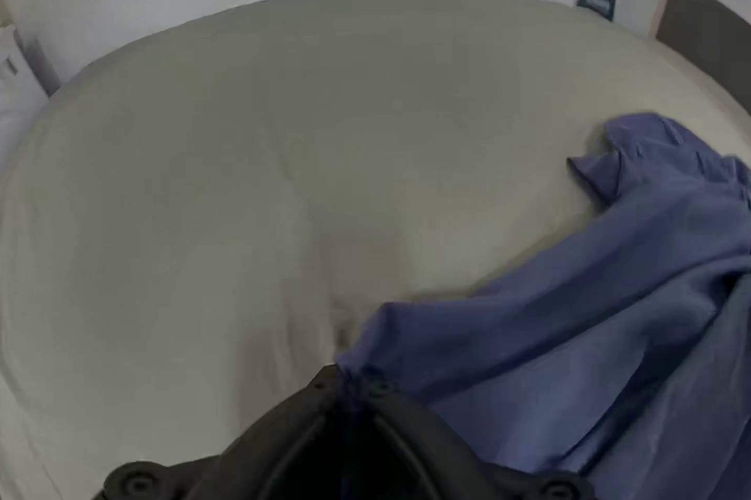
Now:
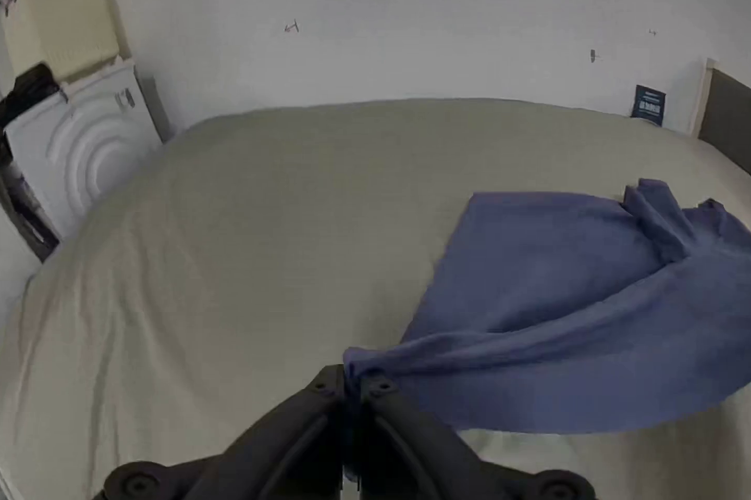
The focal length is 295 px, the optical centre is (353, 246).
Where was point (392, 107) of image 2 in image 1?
[281, 1]
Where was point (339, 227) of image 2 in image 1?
[159, 132]
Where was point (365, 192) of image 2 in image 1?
[204, 85]
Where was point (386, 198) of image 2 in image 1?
[227, 84]
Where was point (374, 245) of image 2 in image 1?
[190, 142]
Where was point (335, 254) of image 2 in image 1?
[144, 167]
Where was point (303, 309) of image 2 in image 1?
[95, 248]
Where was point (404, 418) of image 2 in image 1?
on the gripper
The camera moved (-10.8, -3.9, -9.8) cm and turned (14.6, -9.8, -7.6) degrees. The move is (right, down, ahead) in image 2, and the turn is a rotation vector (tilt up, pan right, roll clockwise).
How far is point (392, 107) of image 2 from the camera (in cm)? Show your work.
Same point in image 1: (281, 1)
Lens distortion: too large to triangulate
Depth by eye ≈ 75.6 cm
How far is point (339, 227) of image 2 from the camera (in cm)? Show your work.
Same point in image 1: (159, 132)
Lens distortion: too large to triangulate
Depth by eye ≈ 37.0 cm
